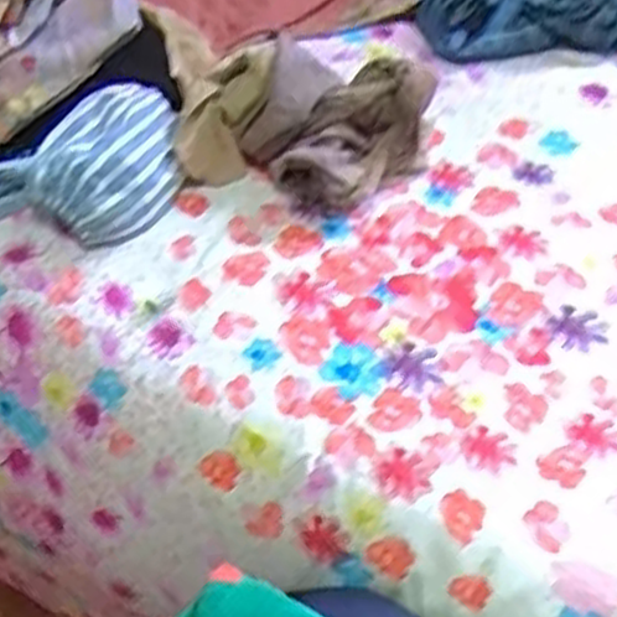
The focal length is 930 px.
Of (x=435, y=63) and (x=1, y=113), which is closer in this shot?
(x=1, y=113)

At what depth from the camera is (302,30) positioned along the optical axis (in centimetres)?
82.5

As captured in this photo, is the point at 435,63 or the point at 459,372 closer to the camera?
the point at 459,372

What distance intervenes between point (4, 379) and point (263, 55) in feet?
0.982

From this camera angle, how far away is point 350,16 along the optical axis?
845mm

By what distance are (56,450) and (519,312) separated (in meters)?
0.334

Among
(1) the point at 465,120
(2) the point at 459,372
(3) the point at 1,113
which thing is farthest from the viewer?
(1) the point at 465,120

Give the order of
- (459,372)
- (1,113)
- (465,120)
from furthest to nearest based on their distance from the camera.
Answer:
(465,120)
(1,113)
(459,372)

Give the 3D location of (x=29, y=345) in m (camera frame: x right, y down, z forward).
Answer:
(-0.202, 0.027, 0.655)

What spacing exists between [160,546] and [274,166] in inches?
11.52

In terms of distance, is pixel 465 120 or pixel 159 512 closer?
pixel 159 512

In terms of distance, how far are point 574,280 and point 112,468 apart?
1.116ft

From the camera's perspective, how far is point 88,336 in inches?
25.41

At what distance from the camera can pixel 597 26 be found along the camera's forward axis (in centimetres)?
80.0

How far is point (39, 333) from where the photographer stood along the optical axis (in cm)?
65.2

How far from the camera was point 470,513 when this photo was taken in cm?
54.7

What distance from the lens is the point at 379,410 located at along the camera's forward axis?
1.931 feet

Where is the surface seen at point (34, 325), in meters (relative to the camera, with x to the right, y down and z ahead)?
(-0.197, 0.012, 0.654)

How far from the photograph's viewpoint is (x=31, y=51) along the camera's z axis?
0.700 m

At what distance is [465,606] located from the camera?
1.746ft

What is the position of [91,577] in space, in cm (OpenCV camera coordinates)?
(-16.7, 20.7, 68.2)

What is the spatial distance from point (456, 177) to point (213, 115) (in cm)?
18.7

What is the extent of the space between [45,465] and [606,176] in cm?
46.2
